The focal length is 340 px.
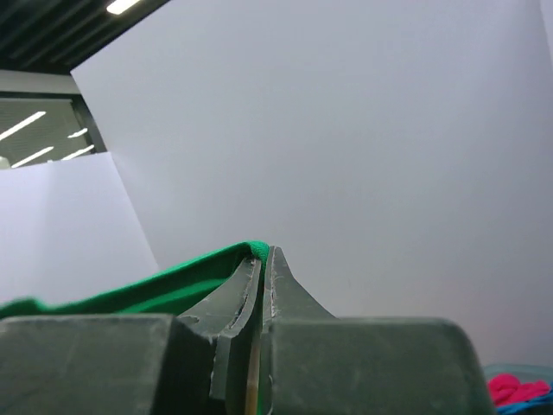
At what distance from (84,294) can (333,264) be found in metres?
0.717

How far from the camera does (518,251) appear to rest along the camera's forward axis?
758 mm

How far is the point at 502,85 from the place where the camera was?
26.55 inches

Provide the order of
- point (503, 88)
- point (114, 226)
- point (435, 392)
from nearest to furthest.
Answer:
point (435, 392) < point (503, 88) < point (114, 226)

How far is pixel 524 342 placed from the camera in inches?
31.98

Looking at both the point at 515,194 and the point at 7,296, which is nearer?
the point at 515,194

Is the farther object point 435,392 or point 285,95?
point 285,95

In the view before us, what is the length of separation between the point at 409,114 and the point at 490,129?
0.537ft

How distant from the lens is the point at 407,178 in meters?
0.801

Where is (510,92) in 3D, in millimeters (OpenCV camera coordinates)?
(463, -235, 673)

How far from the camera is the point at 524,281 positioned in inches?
30.39

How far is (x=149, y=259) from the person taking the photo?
1182 mm

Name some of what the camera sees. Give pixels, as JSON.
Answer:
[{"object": "cloth", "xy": [129, 294]}]

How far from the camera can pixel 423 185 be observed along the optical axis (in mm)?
791

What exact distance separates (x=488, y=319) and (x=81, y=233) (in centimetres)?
113.0

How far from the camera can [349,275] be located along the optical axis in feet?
3.070

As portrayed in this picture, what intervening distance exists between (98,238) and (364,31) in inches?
36.68

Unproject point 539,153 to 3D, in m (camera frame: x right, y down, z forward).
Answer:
(0.532, -0.115, 0.687)
